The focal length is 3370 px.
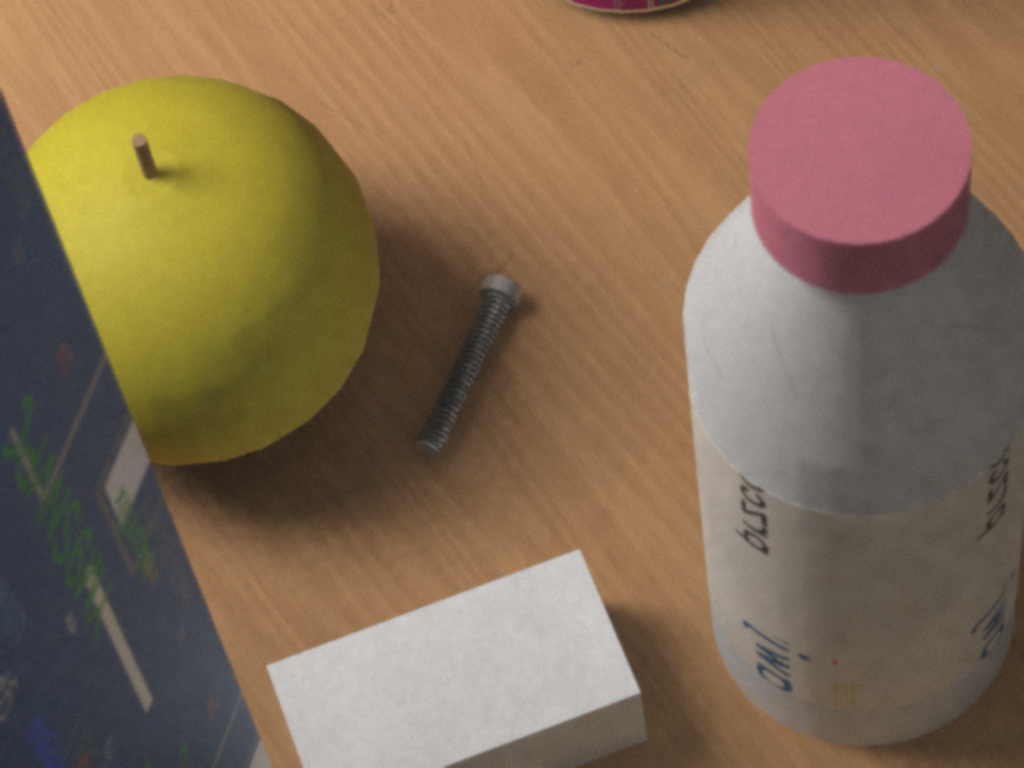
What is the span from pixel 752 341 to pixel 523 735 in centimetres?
10.3

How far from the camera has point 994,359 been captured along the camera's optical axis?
47.6cm

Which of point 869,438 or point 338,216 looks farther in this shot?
point 338,216

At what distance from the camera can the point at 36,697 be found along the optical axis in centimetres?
42.5

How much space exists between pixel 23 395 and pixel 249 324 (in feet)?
0.524

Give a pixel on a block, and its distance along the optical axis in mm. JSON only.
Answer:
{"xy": [471, 682], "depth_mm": 555}

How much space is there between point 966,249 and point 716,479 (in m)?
0.062

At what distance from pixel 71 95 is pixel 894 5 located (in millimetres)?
157

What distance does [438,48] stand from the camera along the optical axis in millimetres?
641

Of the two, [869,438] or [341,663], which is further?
[341,663]

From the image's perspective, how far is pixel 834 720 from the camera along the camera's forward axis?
0.556 metres

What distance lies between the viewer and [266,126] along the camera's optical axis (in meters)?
0.568

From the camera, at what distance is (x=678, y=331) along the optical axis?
23.86 inches

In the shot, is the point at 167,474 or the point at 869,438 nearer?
the point at 869,438

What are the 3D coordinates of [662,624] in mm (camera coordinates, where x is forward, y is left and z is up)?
(578, -26, -41)

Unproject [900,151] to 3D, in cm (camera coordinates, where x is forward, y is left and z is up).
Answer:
(45.1, -5.2, 3.1)

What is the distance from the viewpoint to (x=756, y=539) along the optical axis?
0.510 meters

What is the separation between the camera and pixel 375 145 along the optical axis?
63.2 cm
